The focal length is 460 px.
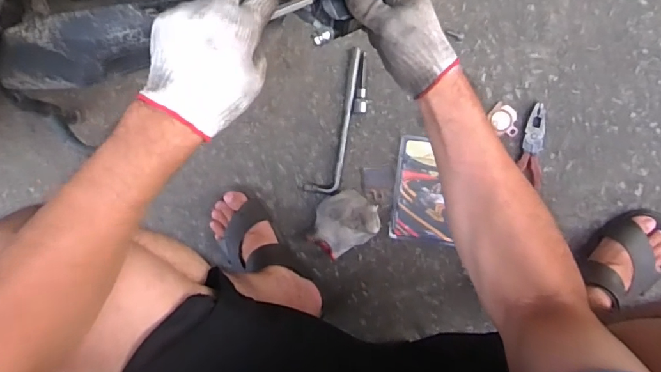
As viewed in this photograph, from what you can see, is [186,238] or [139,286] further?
[186,238]

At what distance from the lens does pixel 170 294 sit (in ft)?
1.40

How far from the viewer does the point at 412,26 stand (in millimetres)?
399

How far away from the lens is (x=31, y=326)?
29.8 centimetres

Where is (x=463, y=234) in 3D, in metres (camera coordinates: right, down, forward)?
(0.125, 0.046, 0.428)

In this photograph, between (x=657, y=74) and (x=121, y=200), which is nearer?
(x=121, y=200)

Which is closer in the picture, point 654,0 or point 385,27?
point 385,27

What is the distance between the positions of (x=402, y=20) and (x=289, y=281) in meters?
0.42

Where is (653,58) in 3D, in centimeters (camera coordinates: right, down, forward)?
(49.3, -19.5, 69.6)

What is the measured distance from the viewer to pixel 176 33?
345 millimetres

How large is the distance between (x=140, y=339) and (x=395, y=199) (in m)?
0.45

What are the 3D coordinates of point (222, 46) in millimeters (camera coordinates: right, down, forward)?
(-82, -105, 343)

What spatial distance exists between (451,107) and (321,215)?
370 millimetres

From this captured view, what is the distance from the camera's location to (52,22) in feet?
1.34

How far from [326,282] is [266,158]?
23.1 cm

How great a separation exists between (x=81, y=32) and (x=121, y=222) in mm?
197

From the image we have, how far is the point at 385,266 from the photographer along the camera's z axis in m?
0.76

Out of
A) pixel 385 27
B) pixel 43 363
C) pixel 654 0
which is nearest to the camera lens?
pixel 43 363

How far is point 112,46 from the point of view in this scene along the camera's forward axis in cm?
42.8

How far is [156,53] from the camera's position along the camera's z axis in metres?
0.36

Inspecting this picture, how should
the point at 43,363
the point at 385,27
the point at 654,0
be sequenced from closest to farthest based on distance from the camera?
the point at 43,363 → the point at 385,27 → the point at 654,0

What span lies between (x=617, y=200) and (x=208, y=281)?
63.6 cm

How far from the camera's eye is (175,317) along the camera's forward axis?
16.78 inches
